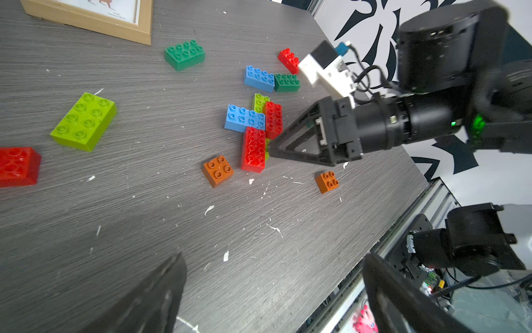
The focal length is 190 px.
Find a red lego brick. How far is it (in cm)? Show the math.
Pixel: (253, 150)
Edges: (252, 171), (256, 128)
Apparent size = sqrt((256 - 252)**2 + (171 - 128)**2) = 43 px
Actual size ~ 6.8 cm
Distance from the camera = focal length * actual size / apparent size = 190 * 6.8 / 43 = 30.0 cm
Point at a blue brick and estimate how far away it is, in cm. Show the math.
Pixel: (257, 79)
Edges: (245, 73), (274, 84)
Apparent size = sqrt((274 - 245)**2 + (84 - 73)**2) = 31 px
Actual size ~ 6.3 cm
Distance from the camera = focal length * actual size / apparent size = 190 * 6.3 / 31 = 38.6 cm
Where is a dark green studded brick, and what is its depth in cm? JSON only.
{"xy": [287, 82], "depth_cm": 42.0}
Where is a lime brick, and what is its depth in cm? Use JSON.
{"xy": [78, 132], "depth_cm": 21.0}
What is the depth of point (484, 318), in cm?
39.2
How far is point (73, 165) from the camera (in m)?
0.212
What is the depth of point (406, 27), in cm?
17.4
